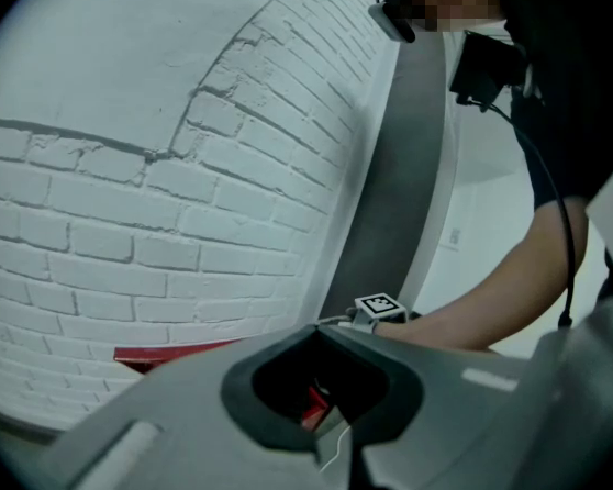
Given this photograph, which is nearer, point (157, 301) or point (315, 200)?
point (157, 301)

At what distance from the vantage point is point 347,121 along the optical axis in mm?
389

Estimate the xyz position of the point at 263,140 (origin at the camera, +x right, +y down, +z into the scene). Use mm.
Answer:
(-83, -202, 281)

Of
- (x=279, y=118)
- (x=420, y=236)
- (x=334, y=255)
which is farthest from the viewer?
(x=334, y=255)

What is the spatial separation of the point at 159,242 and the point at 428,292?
2.960 metres

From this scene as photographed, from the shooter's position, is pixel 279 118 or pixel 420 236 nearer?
pixel 279 118

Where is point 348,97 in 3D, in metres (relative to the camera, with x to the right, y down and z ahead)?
(0.118, -0.413, 0.363)

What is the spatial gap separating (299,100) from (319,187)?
207mm

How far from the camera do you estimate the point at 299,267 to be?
0.444 m

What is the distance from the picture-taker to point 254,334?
40.9 centimetres

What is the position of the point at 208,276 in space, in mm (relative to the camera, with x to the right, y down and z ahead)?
(-192, 61, 293)

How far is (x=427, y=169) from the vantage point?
33.3cm

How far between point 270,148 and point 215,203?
151 millimetres

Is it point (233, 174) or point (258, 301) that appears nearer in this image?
point (233, 174)

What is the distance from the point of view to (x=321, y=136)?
35.8cm

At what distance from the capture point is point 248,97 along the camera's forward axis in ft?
0.762

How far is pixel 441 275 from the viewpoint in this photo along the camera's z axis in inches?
81.18

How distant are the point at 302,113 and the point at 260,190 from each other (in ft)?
0.655

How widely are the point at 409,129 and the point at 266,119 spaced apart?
1.282ft

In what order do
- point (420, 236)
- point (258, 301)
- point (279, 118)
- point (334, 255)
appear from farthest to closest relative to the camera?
point (334, 255) → point (258, 301) → point (420, 236) → point (279, 118)

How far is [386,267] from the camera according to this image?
39.0 cm

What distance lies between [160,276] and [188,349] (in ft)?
0.626

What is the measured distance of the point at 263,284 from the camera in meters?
0.383
